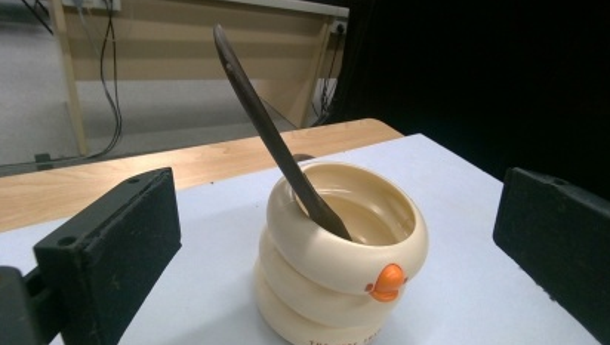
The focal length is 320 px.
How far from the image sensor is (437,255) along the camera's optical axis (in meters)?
0.32

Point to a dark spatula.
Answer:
(274, 135)

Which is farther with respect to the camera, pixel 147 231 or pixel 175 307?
pixel 175 307

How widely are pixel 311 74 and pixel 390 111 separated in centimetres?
59.0

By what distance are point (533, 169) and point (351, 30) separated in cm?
87.8

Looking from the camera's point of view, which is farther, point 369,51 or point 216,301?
point 369,51

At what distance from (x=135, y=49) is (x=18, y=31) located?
198.4 centimetres

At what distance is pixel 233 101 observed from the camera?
2.13m

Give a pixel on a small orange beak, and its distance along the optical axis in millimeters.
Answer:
[388, 282], 164 millimeters

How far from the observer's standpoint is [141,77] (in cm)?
132.1

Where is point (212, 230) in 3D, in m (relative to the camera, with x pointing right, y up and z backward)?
(-0.082, -0.051, -0.283)

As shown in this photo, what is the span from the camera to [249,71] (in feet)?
5.28

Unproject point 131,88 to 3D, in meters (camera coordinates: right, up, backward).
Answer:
(-1.091, 0.531, -1.985)

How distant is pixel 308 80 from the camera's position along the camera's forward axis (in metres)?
1.85

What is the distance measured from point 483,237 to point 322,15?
1.57 m

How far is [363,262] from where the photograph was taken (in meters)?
0.16

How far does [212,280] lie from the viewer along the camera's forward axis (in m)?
0.24

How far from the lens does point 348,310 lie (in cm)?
18.1

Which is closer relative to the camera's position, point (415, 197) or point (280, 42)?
point (415, 197)
